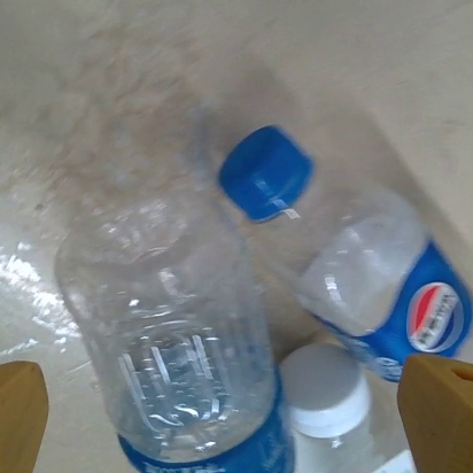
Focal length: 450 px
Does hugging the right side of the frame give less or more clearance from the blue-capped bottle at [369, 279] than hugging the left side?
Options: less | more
less
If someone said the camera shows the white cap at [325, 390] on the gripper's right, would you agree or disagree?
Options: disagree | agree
agree
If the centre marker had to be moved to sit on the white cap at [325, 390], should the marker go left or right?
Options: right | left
right
